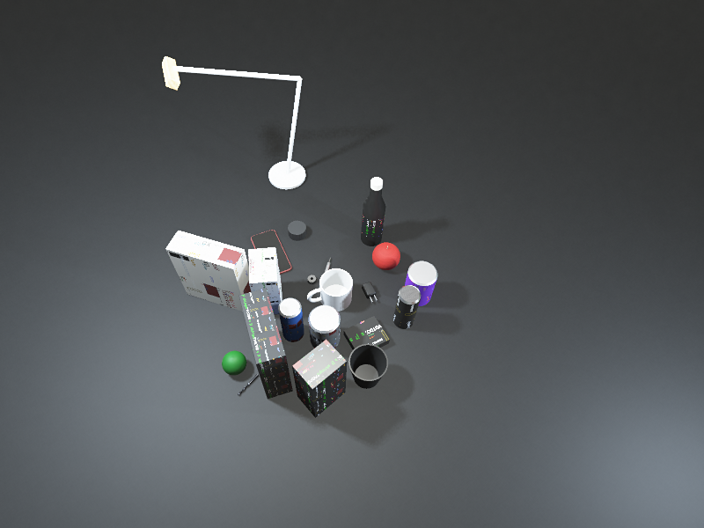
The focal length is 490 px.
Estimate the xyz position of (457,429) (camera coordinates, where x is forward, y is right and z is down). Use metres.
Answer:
(1.117, 0.238, 0.373)

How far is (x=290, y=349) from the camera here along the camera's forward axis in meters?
1.213

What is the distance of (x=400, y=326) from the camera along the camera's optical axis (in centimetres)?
123.9

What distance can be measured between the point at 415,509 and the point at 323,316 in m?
0.452

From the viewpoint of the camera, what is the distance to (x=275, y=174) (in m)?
1.519

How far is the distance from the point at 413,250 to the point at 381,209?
18.2 centimetres

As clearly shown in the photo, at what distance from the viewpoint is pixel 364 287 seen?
4.250ft

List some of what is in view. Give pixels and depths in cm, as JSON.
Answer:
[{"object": "bottle", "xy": [373, 215], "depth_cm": 128.5}, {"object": "cap", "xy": [297, 231], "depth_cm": 138.6}, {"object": "ball", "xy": [234, 363], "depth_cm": 113.3}, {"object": "box", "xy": [366, 333], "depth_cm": 121.7}]

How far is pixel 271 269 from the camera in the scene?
3.782 ft

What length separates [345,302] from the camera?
4.111 feet

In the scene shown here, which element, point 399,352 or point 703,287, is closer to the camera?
point 399,352

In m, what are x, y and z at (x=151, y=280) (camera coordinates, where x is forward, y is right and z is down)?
(1.314, -0.532, 0.043)

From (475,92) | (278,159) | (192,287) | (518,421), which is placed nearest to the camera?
(518,421)

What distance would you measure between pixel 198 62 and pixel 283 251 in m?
0.958

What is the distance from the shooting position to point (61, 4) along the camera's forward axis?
2053 millimetres

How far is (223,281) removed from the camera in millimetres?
1162

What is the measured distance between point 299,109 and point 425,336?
3.086ft

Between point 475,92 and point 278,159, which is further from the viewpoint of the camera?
point 475,92
